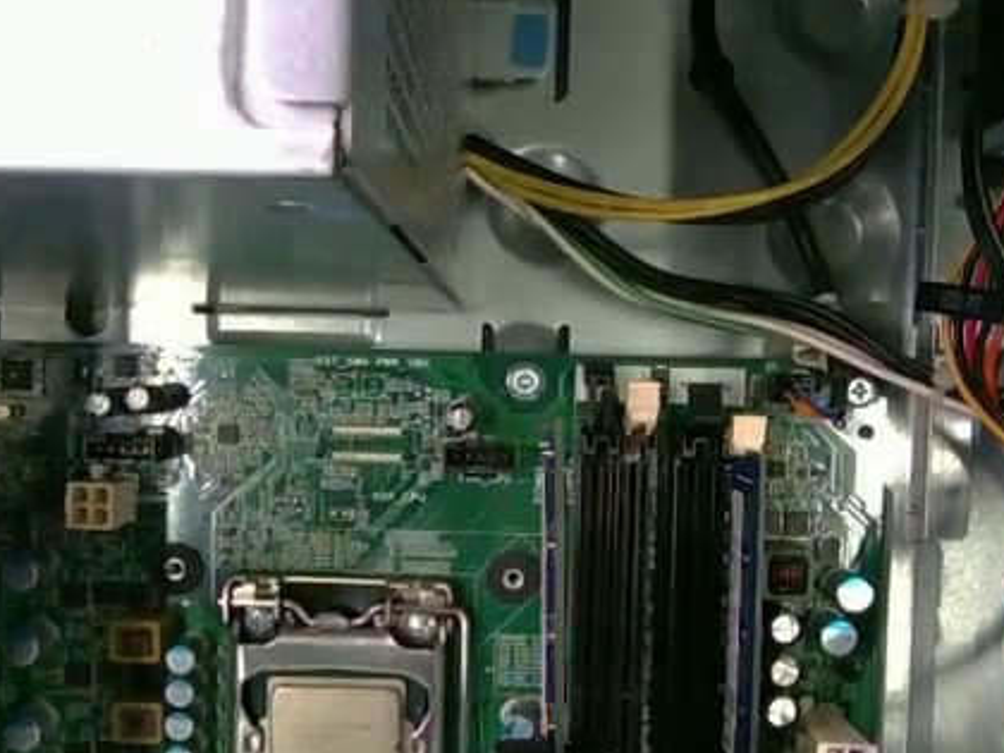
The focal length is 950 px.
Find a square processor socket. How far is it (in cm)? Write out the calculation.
Position in the image: (338, 732)
Edges: (264, 750), (405, 750)
Size in the image = 405 - 264 = 141 px
Actual size: about 3.0 cm
Distance = focal length * actual size / size in the image = 950 * 3.0 / 141 = 20.2 cm
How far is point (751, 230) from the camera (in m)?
0.211
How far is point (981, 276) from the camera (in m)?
0.176
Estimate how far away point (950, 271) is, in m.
0.206
